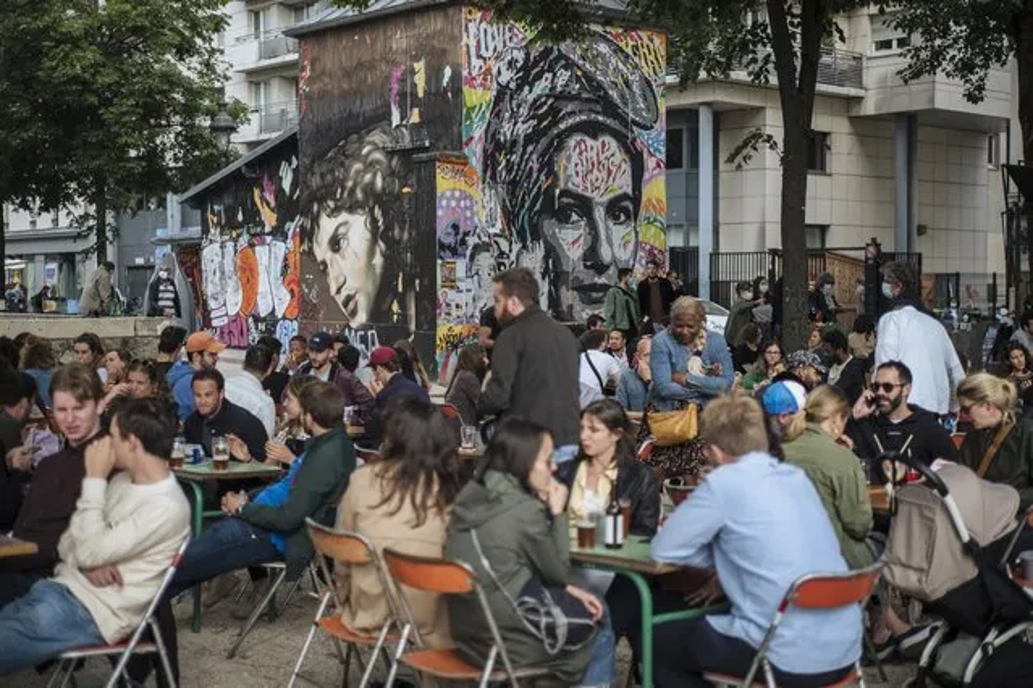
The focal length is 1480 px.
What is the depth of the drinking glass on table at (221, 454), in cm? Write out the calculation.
Endpoints: (219, 436), (221, 469)
Physical size ≈ 21.0 cm
Size in the image = √((221 - 219)² + (469 - 436)²) = 33 px
Distance from the camera = focal length × physical size / size in the image = 1480 × 21.0 / 33 = 941.8 cm
